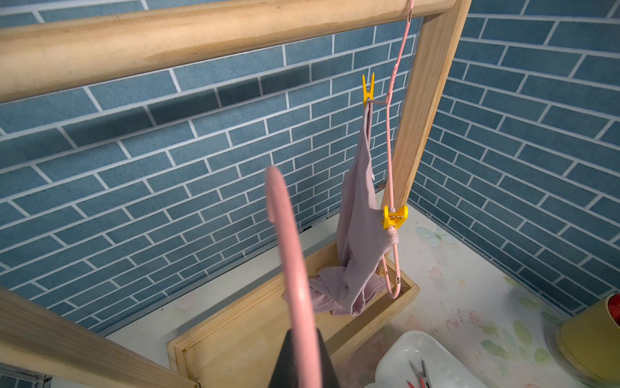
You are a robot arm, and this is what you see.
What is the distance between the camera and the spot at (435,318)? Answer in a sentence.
That's 0.534 m.
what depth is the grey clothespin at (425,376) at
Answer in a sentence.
Its depth is about 0.449 m.
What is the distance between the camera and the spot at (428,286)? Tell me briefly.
About 0.592 m.
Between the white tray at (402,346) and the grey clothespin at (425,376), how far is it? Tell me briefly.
Somewhere around 0.066 m.
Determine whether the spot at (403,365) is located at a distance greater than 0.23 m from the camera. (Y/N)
Y.
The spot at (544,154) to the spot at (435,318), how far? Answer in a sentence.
It's about 0.432 m.
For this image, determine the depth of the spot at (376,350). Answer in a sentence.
That's 0.494 m.
